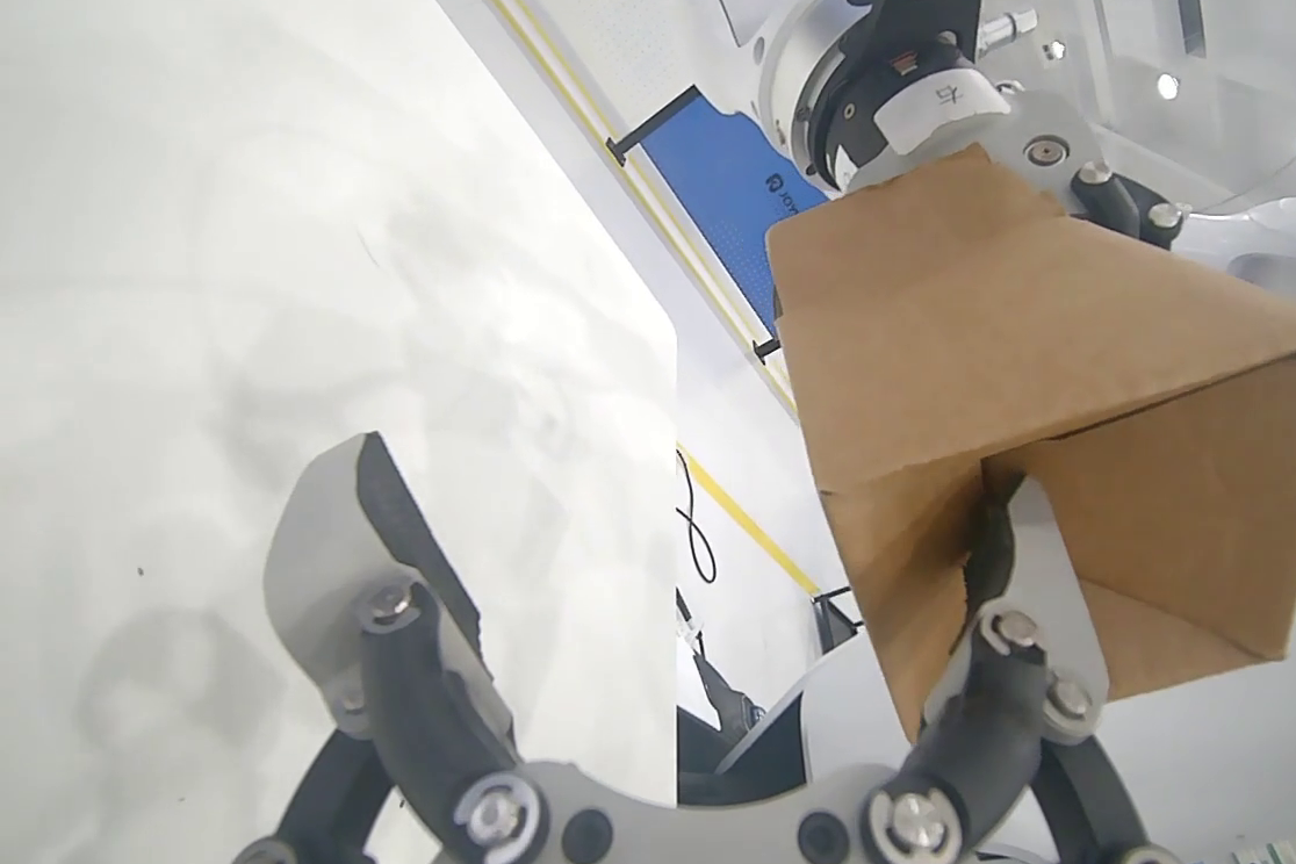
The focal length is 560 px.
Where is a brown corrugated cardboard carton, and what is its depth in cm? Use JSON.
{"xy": [967, 333], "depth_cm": 10.2}
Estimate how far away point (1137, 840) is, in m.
0.07
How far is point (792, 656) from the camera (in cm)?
210.7
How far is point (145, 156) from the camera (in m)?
0.20
